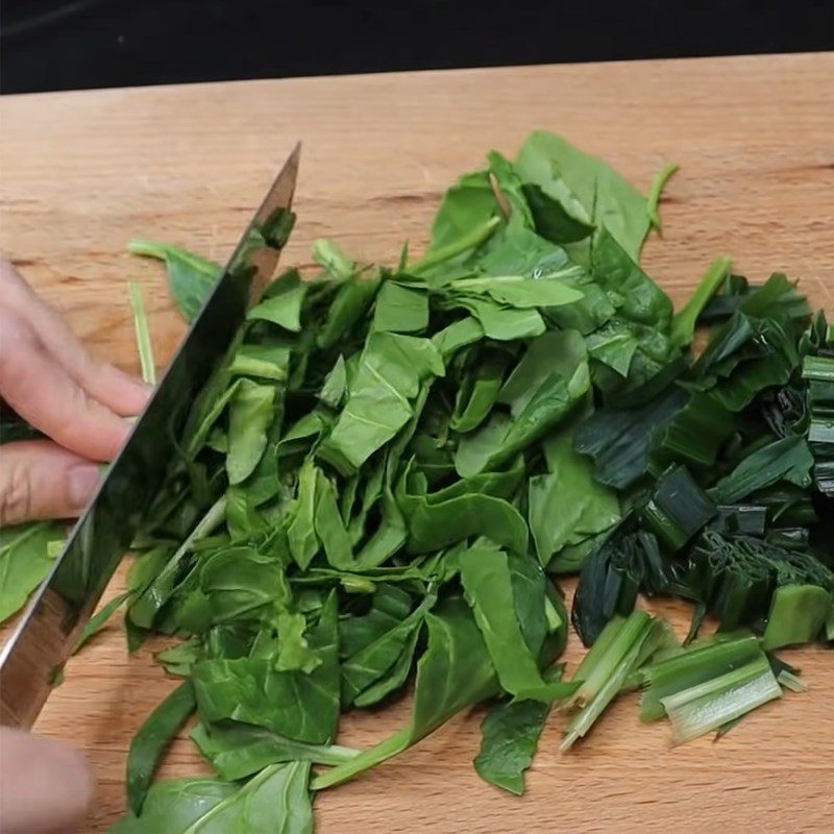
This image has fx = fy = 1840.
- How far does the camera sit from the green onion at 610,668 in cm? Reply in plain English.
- The camera is 51.9 cm from the green onion at 610,668.
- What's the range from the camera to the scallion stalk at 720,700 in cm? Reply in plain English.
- 51.6 cm.
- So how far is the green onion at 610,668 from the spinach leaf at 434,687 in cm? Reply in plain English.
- approx 5.6 cm
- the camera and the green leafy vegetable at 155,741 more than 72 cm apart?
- no
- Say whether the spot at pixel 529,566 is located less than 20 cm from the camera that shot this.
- no
